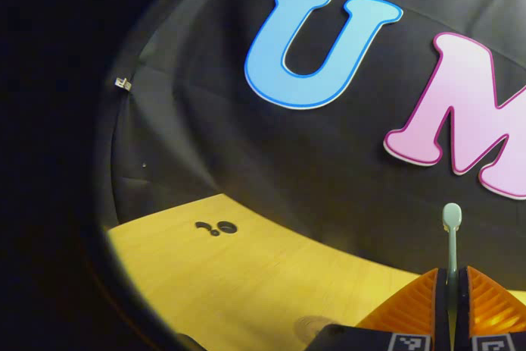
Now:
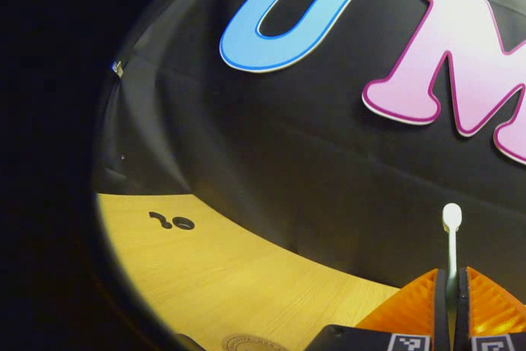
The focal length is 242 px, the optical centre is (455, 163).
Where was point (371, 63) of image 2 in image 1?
[389, 111]
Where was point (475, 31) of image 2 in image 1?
[475, 86]
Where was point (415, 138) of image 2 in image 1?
[421, 174]
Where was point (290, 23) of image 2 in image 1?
[315, 63]
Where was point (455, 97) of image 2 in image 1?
[453, 145]
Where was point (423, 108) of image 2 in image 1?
[429, 153]
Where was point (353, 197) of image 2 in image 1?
[374, 209]
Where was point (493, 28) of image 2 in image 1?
[491, 82]
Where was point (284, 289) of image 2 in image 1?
[321, 275]
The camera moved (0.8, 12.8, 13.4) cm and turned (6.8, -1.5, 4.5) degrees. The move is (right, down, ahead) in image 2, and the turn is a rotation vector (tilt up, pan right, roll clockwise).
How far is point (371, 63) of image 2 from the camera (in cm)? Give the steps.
Same point in image 1: (389, 111)
Lens distortion: too large to triangulate
Estimated depth ≈ 33.0 cm
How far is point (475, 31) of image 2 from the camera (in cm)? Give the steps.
Same point in image 1: (475, 86)
Lens distortion: too large to triangulate
Estimated depth ≈ 35.6 cm
